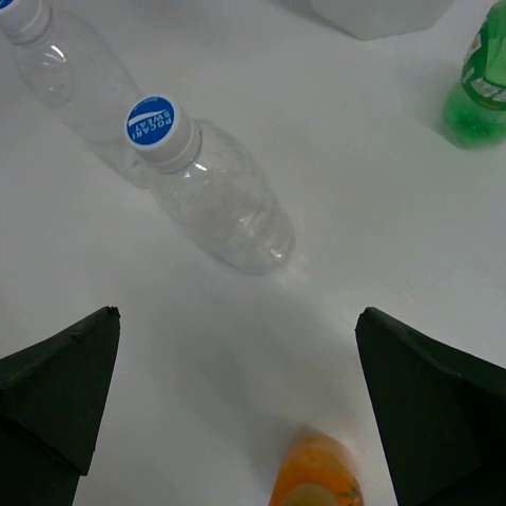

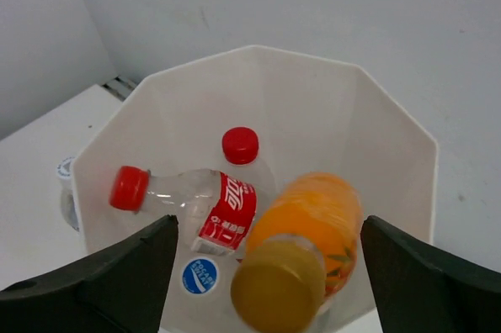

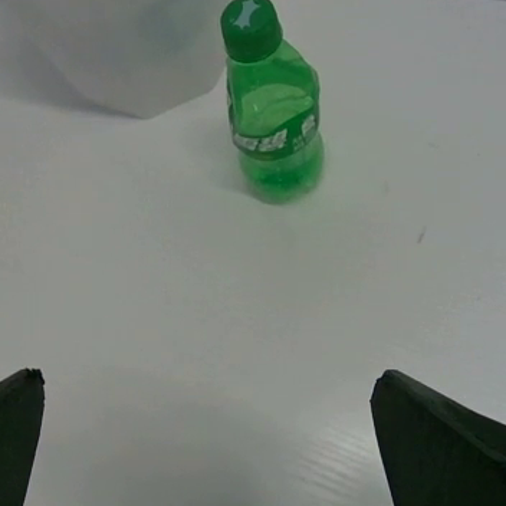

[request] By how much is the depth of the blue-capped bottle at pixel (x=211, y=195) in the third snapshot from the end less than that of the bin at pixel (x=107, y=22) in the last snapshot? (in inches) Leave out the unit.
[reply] 5.7
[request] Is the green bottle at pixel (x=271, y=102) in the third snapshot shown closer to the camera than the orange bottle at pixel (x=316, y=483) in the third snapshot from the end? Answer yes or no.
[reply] no
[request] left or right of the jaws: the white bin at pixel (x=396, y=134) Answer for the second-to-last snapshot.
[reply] right
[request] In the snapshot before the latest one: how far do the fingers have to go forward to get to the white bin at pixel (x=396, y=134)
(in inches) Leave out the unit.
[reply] 3.6
